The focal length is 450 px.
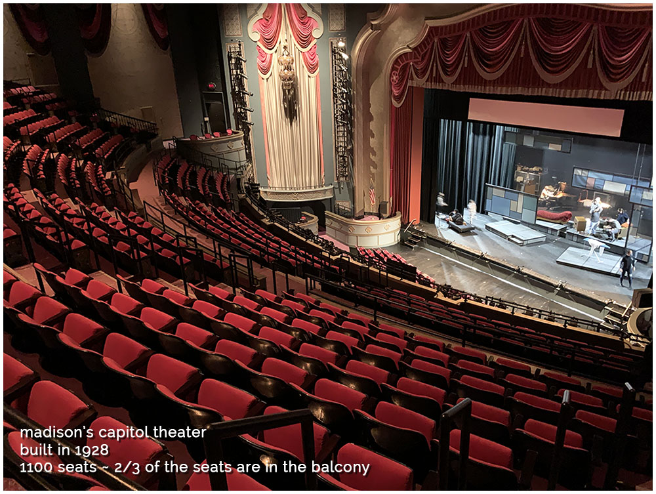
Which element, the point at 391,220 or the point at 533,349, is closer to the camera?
the point at 533,349

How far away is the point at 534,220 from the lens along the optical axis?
1360cm

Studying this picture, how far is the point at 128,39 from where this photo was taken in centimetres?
1480

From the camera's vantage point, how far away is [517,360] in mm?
5391

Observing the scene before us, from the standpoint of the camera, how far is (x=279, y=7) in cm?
1267

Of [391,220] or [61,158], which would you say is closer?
[61,158]

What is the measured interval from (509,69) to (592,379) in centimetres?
680

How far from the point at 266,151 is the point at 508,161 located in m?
7.77

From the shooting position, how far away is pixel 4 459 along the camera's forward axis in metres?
1.87

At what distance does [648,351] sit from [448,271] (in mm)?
7154

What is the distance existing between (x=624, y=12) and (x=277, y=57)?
881 centimetres

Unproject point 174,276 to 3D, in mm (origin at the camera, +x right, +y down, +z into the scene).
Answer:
(-2021, 388, 5934)

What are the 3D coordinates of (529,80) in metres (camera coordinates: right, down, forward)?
(4.03, -3.33, 9.03)

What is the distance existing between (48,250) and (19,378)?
366 cm

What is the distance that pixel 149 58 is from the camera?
50.4 ft

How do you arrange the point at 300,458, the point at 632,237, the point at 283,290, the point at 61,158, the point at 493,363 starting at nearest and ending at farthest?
the point at 300,458 < the point at 493,363 < the point at 283,290 < the point at 61,158 < the point at 632,237

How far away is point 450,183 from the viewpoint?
1562cm

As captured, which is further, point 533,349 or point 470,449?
point 533,349

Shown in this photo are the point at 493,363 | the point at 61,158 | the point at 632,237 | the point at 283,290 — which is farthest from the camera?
the point at 632,237

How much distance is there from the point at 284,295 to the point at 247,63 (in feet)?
32.5

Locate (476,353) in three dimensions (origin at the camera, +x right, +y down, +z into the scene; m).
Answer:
(1.65, 1.18, 5.01)

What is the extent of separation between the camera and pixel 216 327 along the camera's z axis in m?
3.84

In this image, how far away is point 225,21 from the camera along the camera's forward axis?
535 inches
